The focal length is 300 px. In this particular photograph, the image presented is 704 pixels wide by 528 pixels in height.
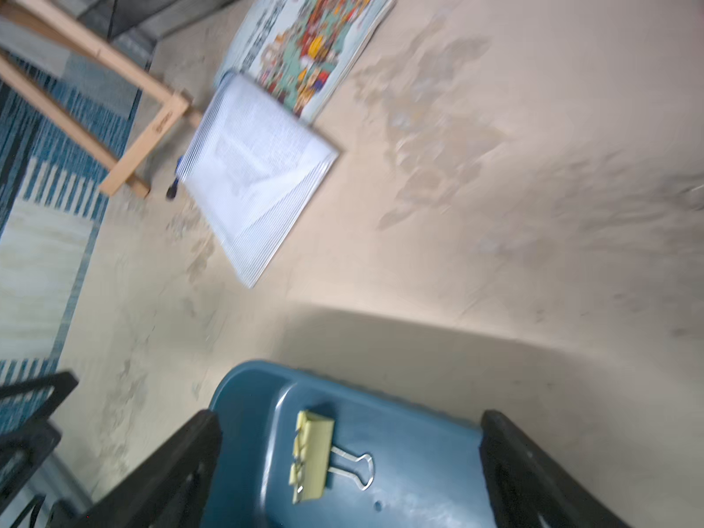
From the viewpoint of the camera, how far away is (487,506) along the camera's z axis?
0.188 meters

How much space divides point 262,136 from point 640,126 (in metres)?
0.344

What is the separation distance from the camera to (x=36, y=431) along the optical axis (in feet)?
0.536

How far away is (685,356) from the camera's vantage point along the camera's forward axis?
6.41 inches

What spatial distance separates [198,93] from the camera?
47.7 cm

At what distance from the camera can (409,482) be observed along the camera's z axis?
0.212 m

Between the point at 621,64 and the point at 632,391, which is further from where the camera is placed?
the point at 621,64

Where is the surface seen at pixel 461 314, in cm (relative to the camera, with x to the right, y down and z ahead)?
(8.1, 3.5, 22.1)

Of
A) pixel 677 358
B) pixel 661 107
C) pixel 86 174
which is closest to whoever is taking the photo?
pixel 677 358

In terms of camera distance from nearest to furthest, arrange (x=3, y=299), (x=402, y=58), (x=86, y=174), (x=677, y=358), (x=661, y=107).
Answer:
(x=677, y=358)
(x=661, y=107)
(x=402, y=58)
(x=3, y=299)
(x=86, y=174)

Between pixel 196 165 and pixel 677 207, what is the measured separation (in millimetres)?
494

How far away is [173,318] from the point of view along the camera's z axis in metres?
0.387

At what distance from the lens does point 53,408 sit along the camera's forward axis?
0.790 feet

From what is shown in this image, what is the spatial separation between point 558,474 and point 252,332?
0.291m

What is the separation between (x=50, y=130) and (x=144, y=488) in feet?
2.401

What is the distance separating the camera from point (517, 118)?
9.15 inches

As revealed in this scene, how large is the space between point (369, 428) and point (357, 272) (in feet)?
0.390

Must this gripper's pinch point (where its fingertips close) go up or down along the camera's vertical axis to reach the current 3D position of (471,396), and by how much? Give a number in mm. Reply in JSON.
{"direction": "down", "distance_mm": 35}

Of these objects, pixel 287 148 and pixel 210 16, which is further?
pixel 210 16

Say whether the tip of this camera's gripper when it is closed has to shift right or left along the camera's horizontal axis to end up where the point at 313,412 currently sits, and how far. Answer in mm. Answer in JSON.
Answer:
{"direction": "left", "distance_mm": 33}

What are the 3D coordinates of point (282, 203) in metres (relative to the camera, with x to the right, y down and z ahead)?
(-0.077, -0.062, 0.327)

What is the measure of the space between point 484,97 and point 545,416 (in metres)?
0.227

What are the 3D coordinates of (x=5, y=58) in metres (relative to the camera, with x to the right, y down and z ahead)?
(-0.423, -0.234, 0.354)

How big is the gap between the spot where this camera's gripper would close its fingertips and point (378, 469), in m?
0.160

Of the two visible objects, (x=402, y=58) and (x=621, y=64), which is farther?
(x=402, y=58)

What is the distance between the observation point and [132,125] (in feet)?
1.913

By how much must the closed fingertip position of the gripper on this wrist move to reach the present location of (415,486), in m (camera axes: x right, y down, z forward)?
(0.045, 0.096, 0.114)
